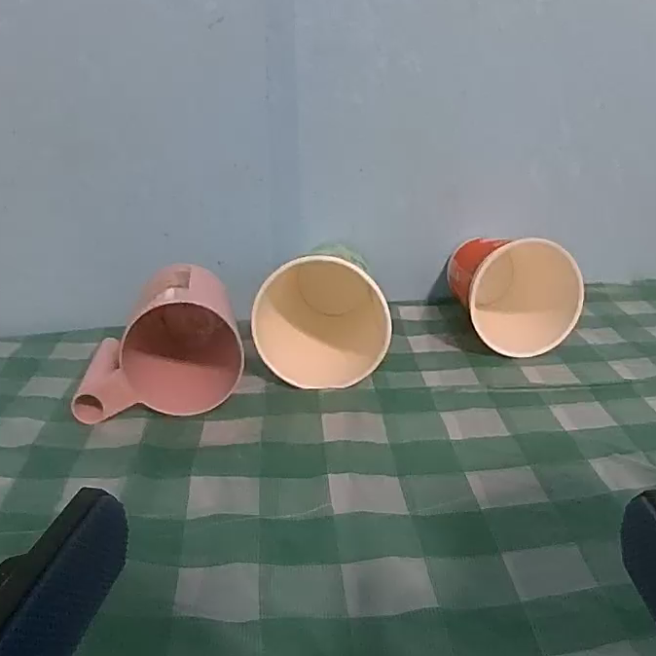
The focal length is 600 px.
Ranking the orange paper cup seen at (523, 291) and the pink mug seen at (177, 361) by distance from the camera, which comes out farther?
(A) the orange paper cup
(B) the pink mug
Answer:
A
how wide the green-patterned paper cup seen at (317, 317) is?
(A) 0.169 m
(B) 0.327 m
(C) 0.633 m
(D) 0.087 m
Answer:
D
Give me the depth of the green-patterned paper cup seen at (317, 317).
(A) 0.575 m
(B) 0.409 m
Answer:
B
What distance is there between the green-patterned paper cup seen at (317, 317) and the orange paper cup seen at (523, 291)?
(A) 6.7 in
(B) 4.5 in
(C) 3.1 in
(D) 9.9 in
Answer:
A
